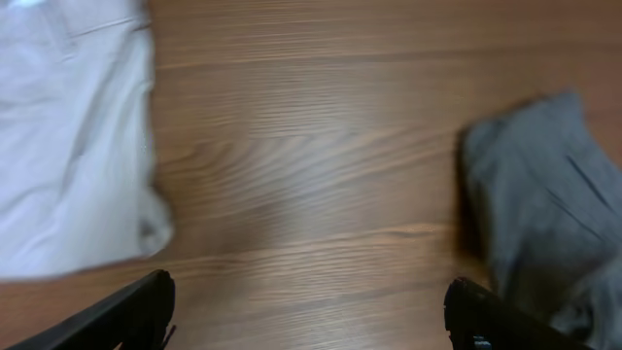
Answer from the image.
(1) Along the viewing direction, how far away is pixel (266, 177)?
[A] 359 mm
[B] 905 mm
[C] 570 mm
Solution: A
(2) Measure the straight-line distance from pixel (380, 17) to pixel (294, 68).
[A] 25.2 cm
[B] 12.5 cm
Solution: B
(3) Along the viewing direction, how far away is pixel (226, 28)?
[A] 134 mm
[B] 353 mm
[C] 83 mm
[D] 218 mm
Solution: B
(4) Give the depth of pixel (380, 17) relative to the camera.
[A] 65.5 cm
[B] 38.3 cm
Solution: B
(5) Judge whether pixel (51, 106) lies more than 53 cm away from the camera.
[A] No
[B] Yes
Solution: A
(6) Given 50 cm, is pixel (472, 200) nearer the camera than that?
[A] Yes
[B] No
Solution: A
